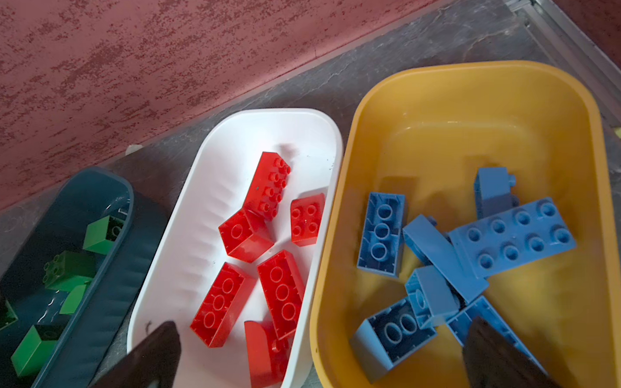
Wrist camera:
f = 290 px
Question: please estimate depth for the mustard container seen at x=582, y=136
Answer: Measured from the camera, the mustard container seen at x=582, y=136 is 18.5 cm away.

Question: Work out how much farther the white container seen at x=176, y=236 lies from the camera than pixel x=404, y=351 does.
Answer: The distance from the camera to the white container seen at x=176, y=236 minus the distance to pixel x=404, y=351 comes out to 8.4 cm.

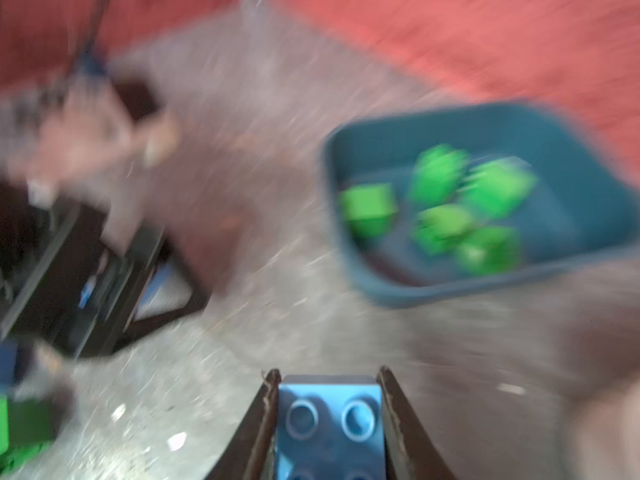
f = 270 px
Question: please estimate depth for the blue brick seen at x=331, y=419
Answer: Measured from the camera, the blue brick seen at x=331, y=419 is 6.7 cm away.

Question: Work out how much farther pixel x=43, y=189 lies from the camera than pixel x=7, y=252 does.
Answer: The distance from the camera to pixel x=43, y=189 minus the distance to pixel x=7, y=252 comes out to 2.7 cm.

